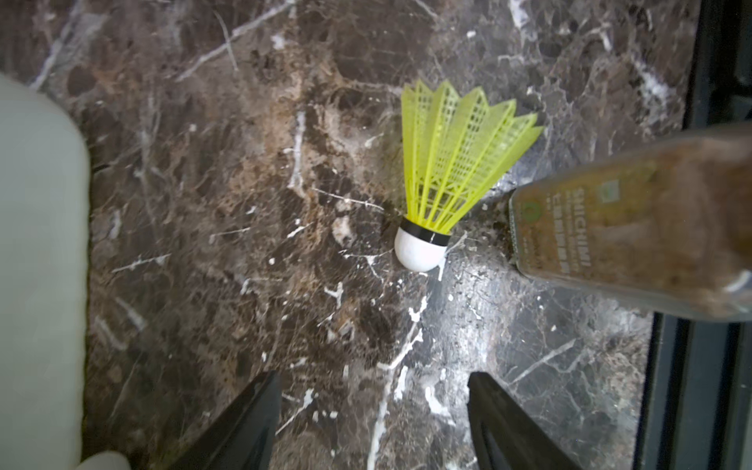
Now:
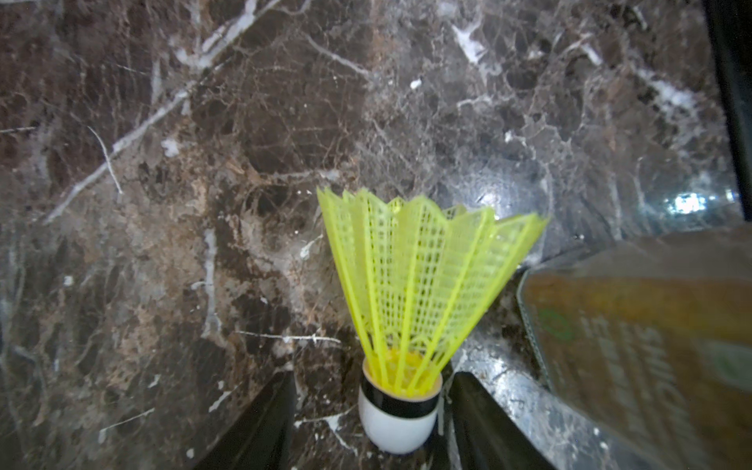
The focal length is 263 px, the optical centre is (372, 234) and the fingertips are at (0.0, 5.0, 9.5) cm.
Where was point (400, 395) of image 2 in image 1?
[429, 227]
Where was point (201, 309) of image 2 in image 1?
[289, 168]
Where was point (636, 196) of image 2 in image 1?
[606, 153]
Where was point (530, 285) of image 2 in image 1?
[519, 193]
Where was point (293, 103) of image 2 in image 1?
[376, 28]
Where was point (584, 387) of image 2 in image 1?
[539, 248]
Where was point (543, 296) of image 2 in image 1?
[526, 194]
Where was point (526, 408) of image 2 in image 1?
[497, 275]
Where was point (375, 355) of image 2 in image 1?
[420, 198]
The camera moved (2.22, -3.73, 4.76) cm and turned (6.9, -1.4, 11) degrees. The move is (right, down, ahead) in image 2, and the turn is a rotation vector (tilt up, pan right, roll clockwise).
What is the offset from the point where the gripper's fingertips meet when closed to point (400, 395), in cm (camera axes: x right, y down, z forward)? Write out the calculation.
Same point in image 1: (429, 227)
Lens distortion: small
Without the rotation = (429, 227) rotated by (-6.9, 1.4, -11) degrees = (436, 247)
Disparity in y = 247 − 395 = -148 px
Pixels from centre = 247 − 234 = 13 px
Depth = (focal length × move down − pixels from centre × move ahead) ÷ disparity = (263 × (-3.73) − 13 × 4.76) ÷ (-148) = (-980.99 − 61.88) ÷ (-148) = -1042.87 ÷ (-148) = 7.0 cm
Right of the camera ≈ 0.7 cm
Down from the camera ≈ 4.0 cm
From the fingertips = (right, down, depth) − fingertips = (0.7, 4.0, 7.0) − (0.0, 5.0, 9.5) = (0.7, -1.0, -2.5) cm
Would the fingertips close on that exact spot? no
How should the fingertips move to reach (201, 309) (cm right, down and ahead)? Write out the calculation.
Same point in image 1: (289, 168)
Lens distortion: small, but non-square pixels can throw off triangulation
Depth by eye ≈ 10.9 cm
Right of the camera ≈ -7.1 cm
Down from the camera ≈ 2.9 cm
From the fingertips = (right, down, depth) − fingertips = (-7.1, 2.9, 10.9) − (0.0, 5.0, 9.5) = (-7.1, -2.1, 1.4) cm
Would the fingertips close on that exact spot? no
